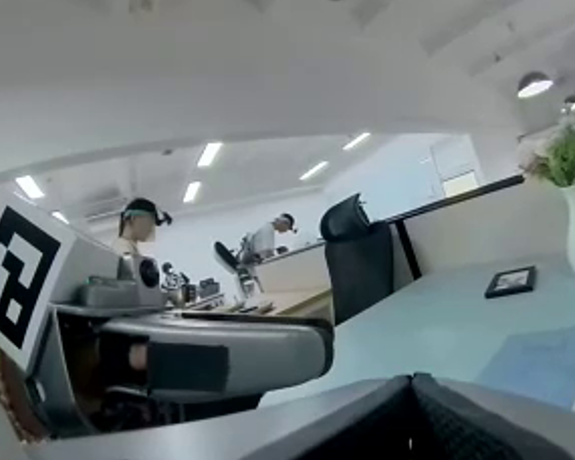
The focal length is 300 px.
How far is it from the spot at pixel (146, 186) over to the book seen at (551, 364)?
A) 13.6 meters
B) 5.7 meters
C) 21.1 meters
D) 8.8 meters
B)
Can you tell how far the spot at pixel (146, 186) is from the camera?
A) 3.5 meters
B) 7.7 meters
C) 5.2 meters
D) 2.4 meters
C)
Which lies at a shorter distance from the camera: the book seen at (551, 364) or the spot at pixel (253, 107)?
A) the book seen at (551, 364)
B) the spot at pixel (253, 107)
A)
Between the spot at pixel (499, 113) and the spot at pixel (428, 180), how far is it?
A) 1.9 meters
B) 2.7 meters
A)
Estimate the distance between the camera and the spot at pixel (481, 382).
A) 0.3 meters
B) 0.5 meters
A)
When you look at this photo, can you tell me which of the two, the spot at pixel (194, 87) or the spot at pixel (428, 180), is positioned farther away from the camera that took it?
A) the spot at pixel (428, 180)
B) the spot at pixel (194, 87)
A)
what is distance between the spot at pixel (481, 382) and the spot at pixel (194, 87)
A) 11.1 meters
B) 1.5 meters
C) 2.9 meters
D) 5.7 meters
C)
